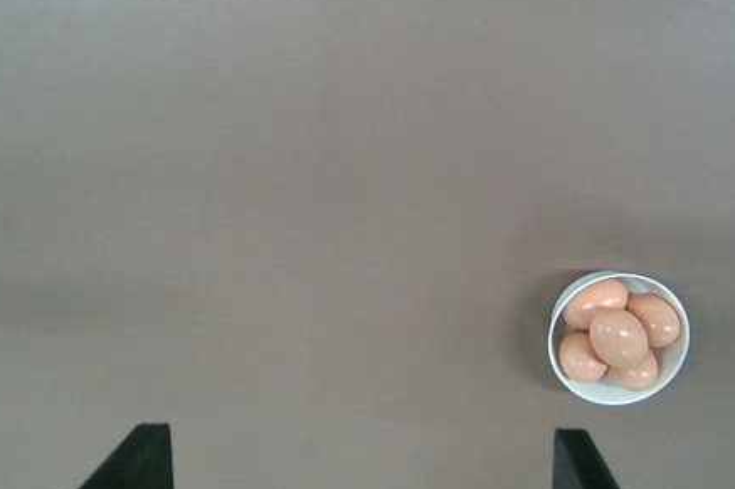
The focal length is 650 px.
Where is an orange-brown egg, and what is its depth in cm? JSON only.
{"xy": [581, 362], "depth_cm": 54.3}
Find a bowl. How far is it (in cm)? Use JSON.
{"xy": [602, 392], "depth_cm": 56.3}
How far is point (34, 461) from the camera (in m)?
0.63
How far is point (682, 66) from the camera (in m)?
0.54
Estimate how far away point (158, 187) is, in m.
0.57
